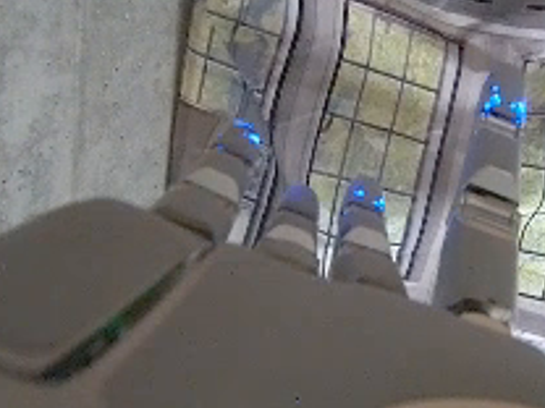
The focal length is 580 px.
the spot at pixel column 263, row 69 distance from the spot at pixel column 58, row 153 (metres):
0.26
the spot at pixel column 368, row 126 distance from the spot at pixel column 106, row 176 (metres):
0.33
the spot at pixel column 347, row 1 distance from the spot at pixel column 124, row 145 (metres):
0.34
